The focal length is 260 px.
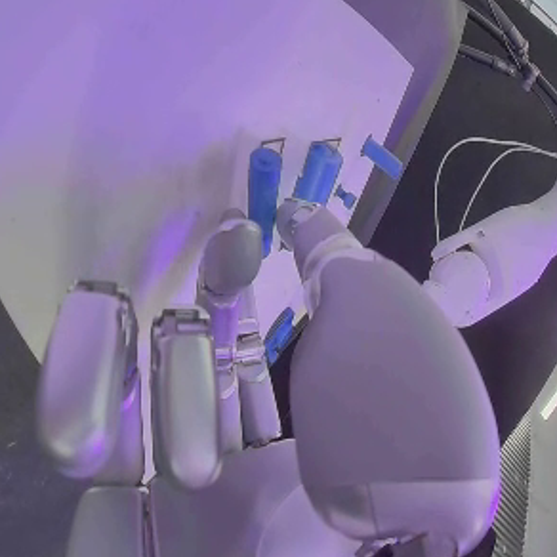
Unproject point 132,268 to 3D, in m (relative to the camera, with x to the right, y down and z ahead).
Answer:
(-0.065, -0.004, 0.105)

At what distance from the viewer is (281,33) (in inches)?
3.94

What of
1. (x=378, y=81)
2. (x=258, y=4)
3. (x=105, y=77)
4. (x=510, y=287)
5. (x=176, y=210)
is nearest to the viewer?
(x=105, y=77)

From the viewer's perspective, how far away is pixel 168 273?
5.02 inches

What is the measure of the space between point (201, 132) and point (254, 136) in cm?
3.5

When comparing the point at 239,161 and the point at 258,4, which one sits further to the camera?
the point at 239,161

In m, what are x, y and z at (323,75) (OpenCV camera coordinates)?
(0.027, -0.102, 0.141)

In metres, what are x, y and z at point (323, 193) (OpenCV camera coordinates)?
(0.028, -0.043, 0.156)

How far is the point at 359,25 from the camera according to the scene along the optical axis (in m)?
0.140

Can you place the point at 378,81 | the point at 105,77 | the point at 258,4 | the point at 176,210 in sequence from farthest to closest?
1. the point at 378,81
2. the point at 176,210
3. the point at 258,4
4. the point at 105,77

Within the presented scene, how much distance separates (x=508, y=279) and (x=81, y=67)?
1.468 ft

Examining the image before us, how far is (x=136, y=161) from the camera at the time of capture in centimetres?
8.1

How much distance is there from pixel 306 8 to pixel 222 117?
0.063 meters

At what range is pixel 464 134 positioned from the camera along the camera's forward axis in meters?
0.539

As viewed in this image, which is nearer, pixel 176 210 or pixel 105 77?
pixel 105 77

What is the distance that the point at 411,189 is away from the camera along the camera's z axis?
2.183 ft

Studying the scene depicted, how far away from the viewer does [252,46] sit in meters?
0.093

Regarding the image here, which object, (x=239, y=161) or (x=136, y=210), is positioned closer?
(x=136, y=210)

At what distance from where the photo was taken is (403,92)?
27.9 centimetres

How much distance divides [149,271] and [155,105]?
63mm

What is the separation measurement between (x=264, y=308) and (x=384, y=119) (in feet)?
0.736

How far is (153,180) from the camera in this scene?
0.302ft

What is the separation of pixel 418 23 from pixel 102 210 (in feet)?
1.068
